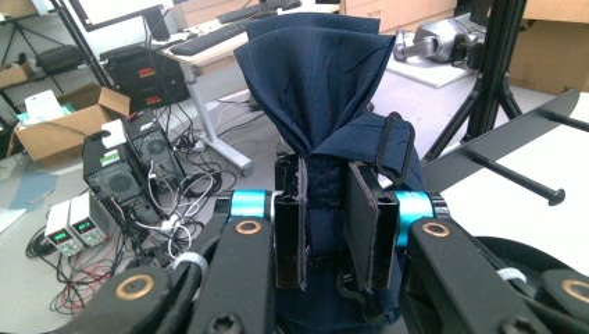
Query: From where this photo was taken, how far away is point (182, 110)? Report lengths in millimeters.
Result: About 2408mm from the camera.
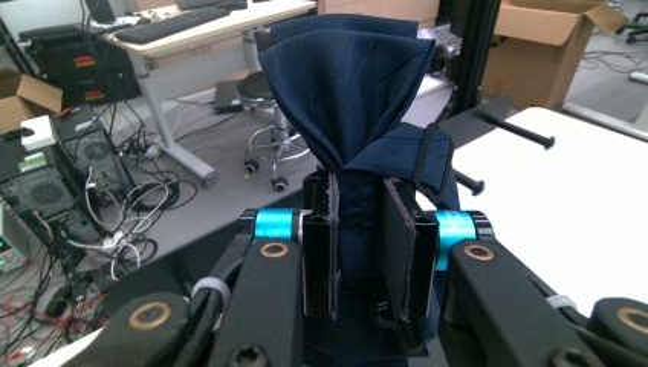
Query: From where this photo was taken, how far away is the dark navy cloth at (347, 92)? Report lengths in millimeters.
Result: About 91mm from the camera.
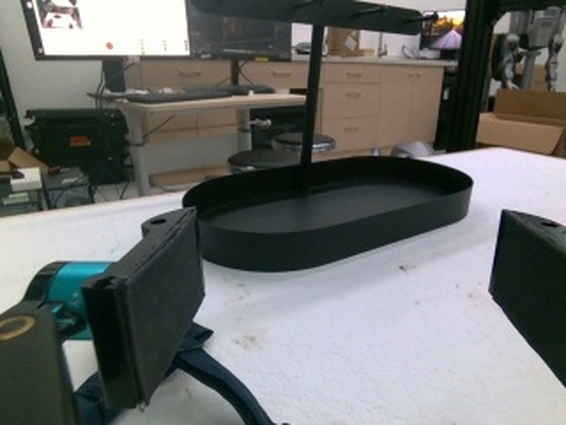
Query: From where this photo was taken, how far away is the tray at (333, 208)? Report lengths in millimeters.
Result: About 391mm from the camera.
